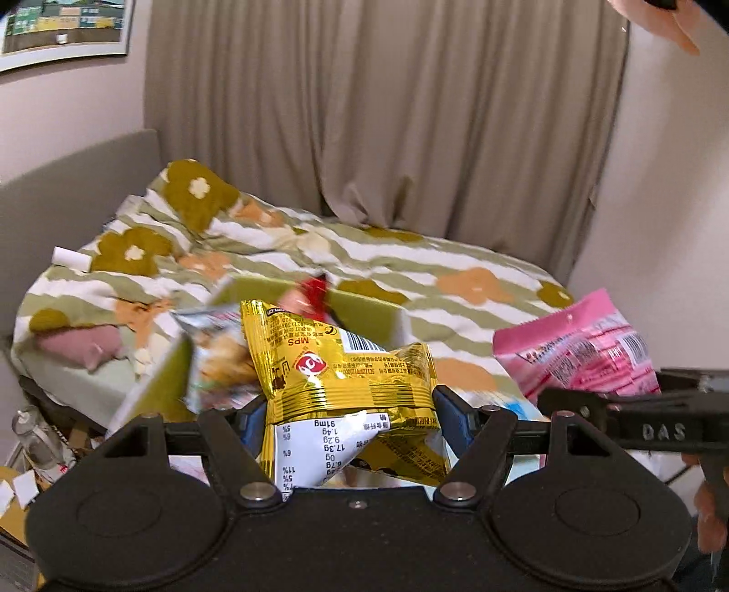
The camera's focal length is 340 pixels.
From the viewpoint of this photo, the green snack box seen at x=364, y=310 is 46.1 cm away.
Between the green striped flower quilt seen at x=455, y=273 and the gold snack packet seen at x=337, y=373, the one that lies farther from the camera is the green striped flower quilt.
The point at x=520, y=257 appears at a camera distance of 147.8 cm.
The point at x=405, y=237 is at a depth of 134.3 cm.
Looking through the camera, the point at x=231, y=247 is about 110.9 cm away.
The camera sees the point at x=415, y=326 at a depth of 89.4 cm.
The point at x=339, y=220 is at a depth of 130.7 cm.
